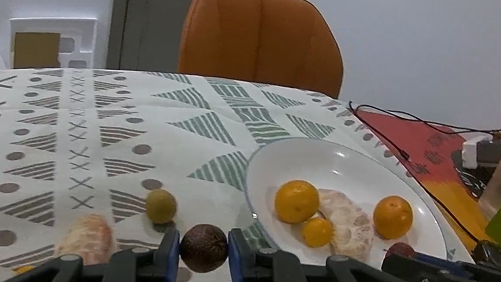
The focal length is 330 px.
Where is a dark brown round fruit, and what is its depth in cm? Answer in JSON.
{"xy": [203, 247], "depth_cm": 13.2}
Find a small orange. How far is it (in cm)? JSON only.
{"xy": [392, 217], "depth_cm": 27.0}
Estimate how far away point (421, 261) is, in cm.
16.1
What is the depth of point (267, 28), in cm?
79.9
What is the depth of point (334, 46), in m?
0.815
